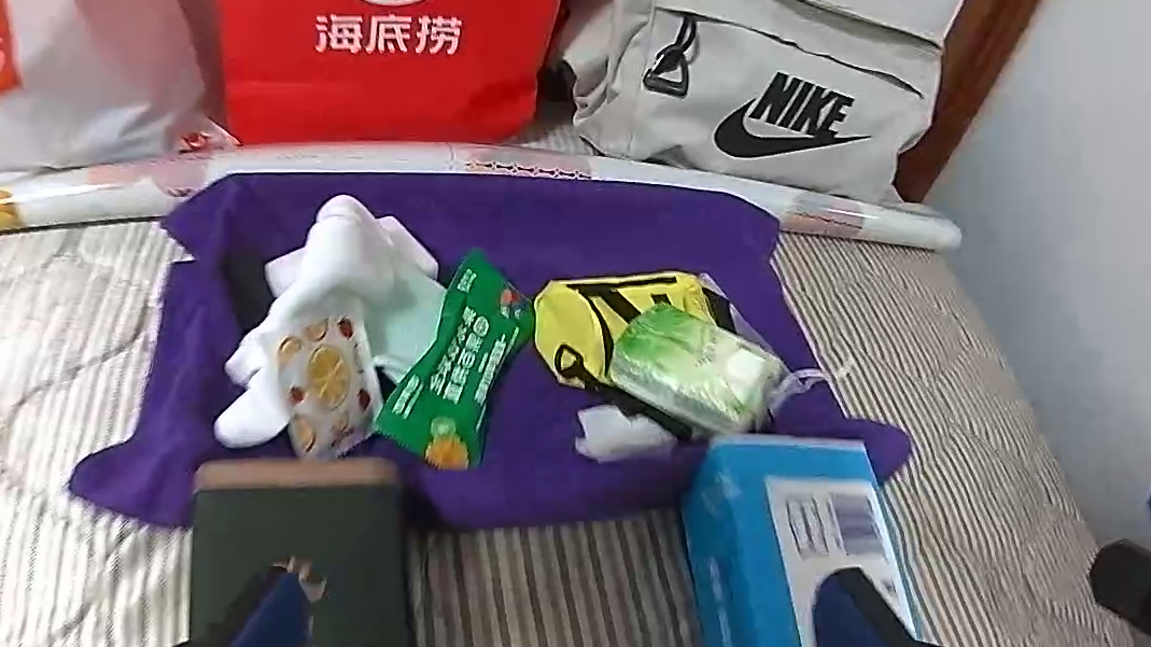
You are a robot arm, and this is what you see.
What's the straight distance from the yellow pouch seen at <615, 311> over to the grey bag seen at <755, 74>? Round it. 0.23m
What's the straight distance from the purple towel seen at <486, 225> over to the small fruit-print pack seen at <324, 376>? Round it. 0.17m
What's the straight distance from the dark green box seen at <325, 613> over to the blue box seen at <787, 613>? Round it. 0.17m
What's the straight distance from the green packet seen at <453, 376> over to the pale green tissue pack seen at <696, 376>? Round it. 0.12m
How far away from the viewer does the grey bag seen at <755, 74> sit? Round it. 0.44m
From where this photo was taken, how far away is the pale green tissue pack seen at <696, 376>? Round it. 0.31m
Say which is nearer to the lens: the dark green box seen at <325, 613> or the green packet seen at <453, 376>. the dark green box
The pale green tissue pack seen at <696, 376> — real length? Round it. 0.08m
